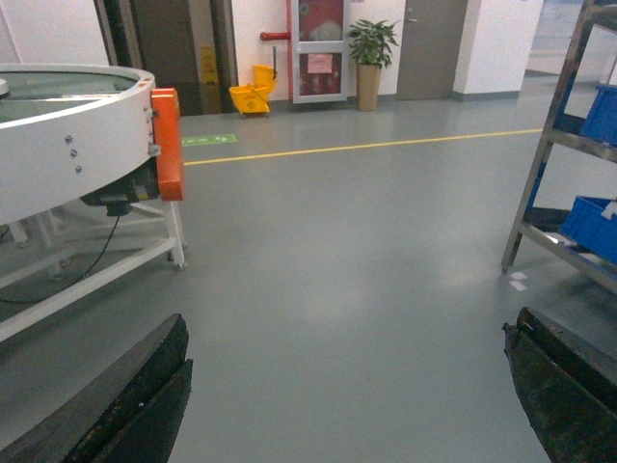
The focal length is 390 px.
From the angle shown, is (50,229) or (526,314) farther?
(50,229)

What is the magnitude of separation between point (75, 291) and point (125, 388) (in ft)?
5.392

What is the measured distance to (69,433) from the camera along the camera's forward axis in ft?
0.204

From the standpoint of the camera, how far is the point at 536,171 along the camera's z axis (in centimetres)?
159.7

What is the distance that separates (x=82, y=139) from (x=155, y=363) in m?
1.251

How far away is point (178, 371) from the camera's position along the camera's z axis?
10.9 cm

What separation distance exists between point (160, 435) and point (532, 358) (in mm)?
96

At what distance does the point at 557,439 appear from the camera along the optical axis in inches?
3.45

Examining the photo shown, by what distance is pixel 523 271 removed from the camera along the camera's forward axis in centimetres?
188.6

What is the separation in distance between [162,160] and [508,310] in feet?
5.003

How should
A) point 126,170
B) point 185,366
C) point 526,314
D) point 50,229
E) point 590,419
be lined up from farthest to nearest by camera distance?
point 50,229, point 126,170, point 185,366, point 526,314, point 590,419

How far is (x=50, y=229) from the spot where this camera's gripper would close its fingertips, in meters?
2.002

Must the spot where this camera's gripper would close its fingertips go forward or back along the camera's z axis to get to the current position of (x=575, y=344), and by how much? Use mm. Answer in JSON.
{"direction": "back", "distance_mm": 21}

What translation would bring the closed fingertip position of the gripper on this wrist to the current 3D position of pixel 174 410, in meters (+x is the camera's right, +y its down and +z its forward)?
(-0.049, 0.026, 0.011)

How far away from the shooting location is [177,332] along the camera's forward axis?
0.093 metres

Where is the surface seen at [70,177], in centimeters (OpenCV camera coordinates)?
(-69.4, -17.6, 109.6)

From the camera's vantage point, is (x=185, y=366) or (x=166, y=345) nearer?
(x=166, y=345)

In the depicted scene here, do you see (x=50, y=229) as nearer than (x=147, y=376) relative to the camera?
No

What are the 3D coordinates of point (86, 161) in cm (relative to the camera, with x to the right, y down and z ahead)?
(-67.0, -22.9, 112.8)

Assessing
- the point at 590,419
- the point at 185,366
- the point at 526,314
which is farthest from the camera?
the point at 185,366

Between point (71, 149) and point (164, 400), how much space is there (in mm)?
1228

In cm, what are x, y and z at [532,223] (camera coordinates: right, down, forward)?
(97.0, -7.6, 174.1)

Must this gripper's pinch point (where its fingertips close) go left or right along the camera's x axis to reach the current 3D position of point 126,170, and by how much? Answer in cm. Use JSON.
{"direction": "left", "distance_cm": 64.0}

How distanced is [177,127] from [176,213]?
0.498 metres

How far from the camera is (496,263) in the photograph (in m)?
1.946

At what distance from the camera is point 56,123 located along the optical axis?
3.419ft

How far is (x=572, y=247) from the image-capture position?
5.327 feet
